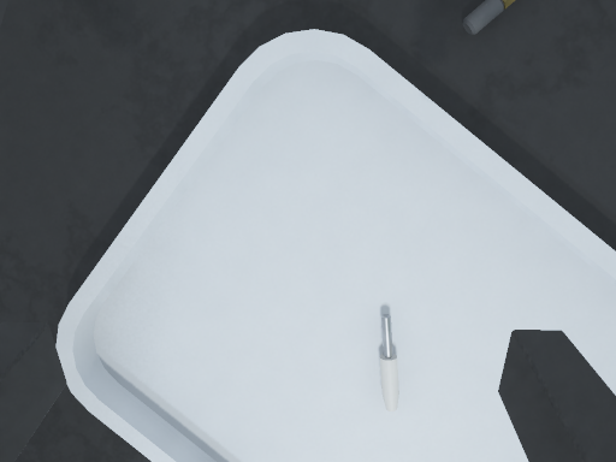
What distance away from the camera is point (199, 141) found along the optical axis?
0.179m

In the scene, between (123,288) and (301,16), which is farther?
(123,288)

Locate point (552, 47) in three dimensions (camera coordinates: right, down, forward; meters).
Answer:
(0.092, -0.069, 0.178)

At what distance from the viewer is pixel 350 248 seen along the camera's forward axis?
19.5 centimetres

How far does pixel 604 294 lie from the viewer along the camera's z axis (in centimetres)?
18.7

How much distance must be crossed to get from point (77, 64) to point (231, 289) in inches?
4.51

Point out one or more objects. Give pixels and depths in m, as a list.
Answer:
- tray (313,272): 0.198 m
- plug (389,367): 0.193 m

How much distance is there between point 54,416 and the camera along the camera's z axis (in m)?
0.226

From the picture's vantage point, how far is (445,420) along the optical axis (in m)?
0.202

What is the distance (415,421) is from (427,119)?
0.127 metres

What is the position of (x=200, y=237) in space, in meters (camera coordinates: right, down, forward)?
(-0.046, 0.003, 0.201)

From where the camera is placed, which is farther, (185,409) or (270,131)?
(185,409)

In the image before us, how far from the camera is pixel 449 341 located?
0.644 ft

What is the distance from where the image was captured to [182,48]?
193 mm

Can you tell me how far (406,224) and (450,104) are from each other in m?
0.050

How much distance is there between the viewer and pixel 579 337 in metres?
0.190

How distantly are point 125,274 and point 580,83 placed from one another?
20.0 centimetres
